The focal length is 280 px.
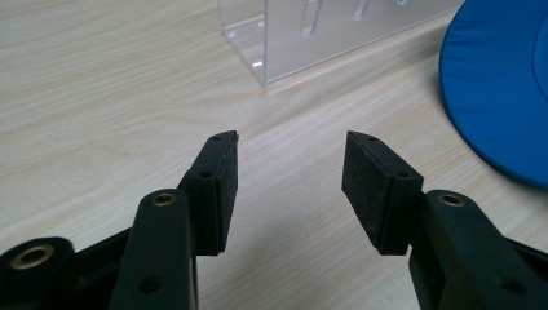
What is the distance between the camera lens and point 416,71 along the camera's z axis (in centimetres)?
19.6

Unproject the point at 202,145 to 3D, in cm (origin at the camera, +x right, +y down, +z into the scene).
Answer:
(-4.0, -0.6, 15.7)

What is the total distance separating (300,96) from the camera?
17.9 cm

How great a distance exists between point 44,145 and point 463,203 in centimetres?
19.4

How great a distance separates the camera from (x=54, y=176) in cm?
14.4

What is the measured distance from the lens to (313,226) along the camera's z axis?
135 mm

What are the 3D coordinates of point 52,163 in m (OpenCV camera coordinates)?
(-0.118, 0.004, 0.147)

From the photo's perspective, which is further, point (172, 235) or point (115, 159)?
point (115, 159)

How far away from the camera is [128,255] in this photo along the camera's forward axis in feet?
0.183

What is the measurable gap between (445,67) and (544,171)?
80mm

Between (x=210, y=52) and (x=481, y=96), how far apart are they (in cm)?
18.0

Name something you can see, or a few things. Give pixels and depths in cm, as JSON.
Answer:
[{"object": "cap", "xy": [496, 97], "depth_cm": 17.1}]

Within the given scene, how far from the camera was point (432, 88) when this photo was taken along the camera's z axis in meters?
0.188

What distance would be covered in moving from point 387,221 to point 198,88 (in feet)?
0.469

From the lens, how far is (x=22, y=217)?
132 millimetres

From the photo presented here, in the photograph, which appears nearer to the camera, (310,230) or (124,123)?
(310,230)

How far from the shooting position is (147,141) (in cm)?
15.7
